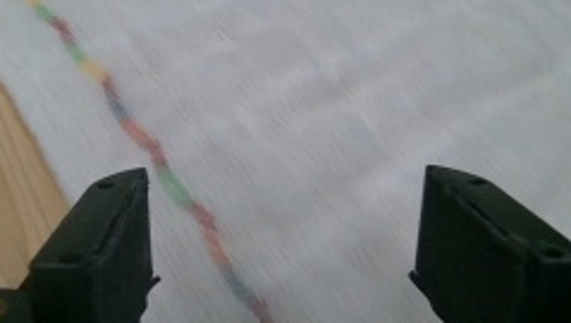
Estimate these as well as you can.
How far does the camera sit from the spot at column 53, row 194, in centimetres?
approx. 14.6 centimetres
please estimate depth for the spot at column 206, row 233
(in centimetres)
approx. 14.9 centimetres
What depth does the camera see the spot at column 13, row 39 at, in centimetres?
approx. 17.2 centimetres
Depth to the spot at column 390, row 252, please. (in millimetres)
approx. 159 millimetres
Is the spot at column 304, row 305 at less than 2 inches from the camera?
no
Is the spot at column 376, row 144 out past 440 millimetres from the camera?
no
